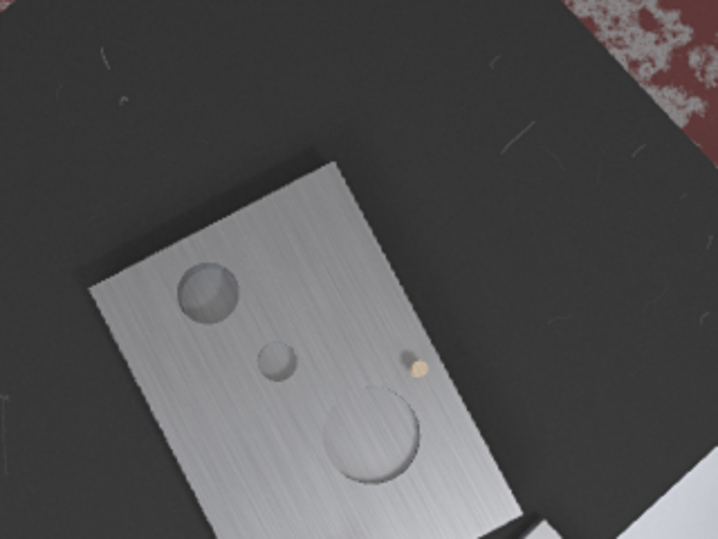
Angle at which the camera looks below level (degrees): 81°
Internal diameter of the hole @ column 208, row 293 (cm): 3 cm
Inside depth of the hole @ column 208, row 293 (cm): 2 cm
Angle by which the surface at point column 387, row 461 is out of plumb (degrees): 89°
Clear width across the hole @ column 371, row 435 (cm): 4 cm
